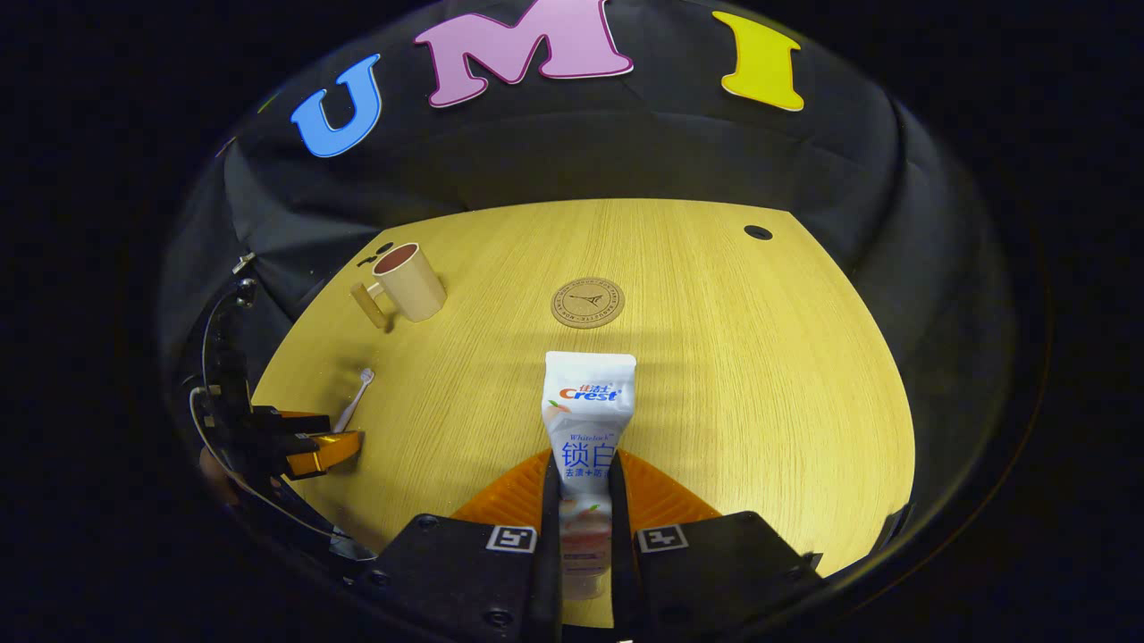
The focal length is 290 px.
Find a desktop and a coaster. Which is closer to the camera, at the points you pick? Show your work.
Desktop: at (768, 375), depth: about 24.7 cm
Coaster: at (586, 304), depth: about 35.8 cm
Depths: 24.7 < 35.8
Answer: desktop
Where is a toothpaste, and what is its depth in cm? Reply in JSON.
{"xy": [586, 420], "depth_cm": 12.4}
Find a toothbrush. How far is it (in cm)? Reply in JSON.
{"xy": [346, 417], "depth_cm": 26.5}
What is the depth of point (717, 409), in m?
0.23
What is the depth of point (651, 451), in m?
0.22
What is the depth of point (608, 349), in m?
0.30
